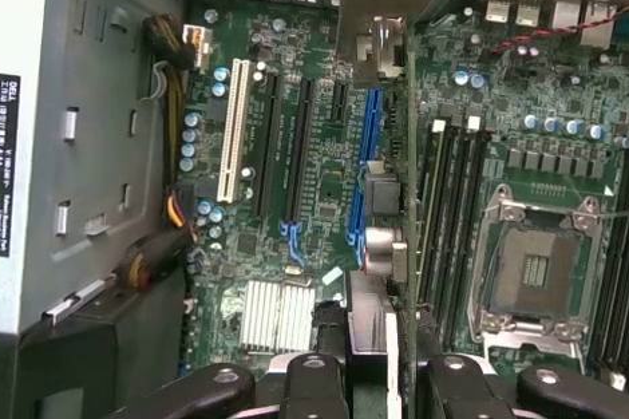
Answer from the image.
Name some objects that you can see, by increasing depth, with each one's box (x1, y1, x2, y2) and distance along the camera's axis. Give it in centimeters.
- white expansion slot: [217, 59, 252, 203]; 30.8 cm
- blue expansion slot: [347, 88, 383, 265]; 31.7 cm
- black memory slot: [253, 72, 281, 217]; 32.0 cm
- black memory slot: [285, 78, 314, 222]; 32.0 cm
- black memory slot: [420, 127, 456, 303]; 32.3 cm
- black memory slot: [430, 129, 471, 323]; 32.3 cm
- black memory slot: [440, 133, 487, 351]; 32.6 cm

